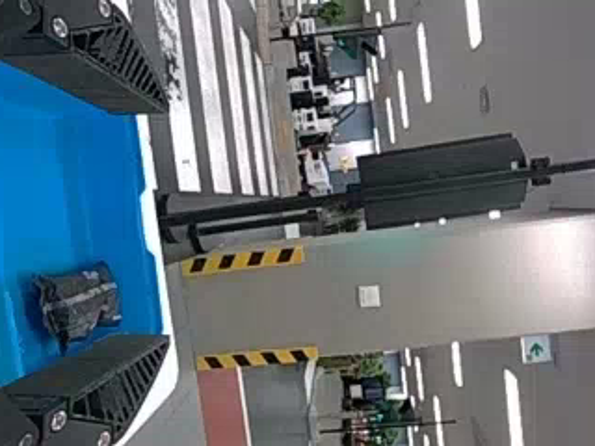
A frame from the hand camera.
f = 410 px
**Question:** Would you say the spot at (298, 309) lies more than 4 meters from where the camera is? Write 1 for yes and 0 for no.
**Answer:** 0

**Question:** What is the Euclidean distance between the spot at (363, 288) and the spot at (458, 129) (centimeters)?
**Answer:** About 367.4 centimeters

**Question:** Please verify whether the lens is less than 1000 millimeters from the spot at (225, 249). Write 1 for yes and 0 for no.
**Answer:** 0

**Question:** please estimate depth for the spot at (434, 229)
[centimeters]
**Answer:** About 261.5 centimeters

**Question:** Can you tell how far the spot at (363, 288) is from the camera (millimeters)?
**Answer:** About 2486 millimeters

